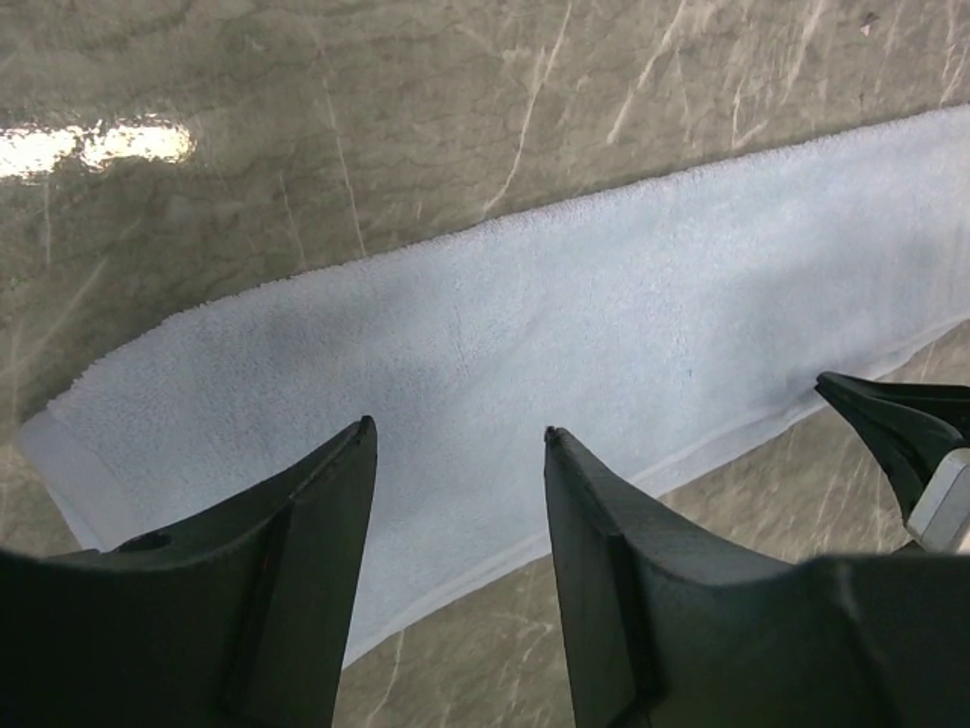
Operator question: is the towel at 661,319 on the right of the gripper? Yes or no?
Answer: yes
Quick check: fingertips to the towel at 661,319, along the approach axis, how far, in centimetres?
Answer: approx. 13.0 centimetres
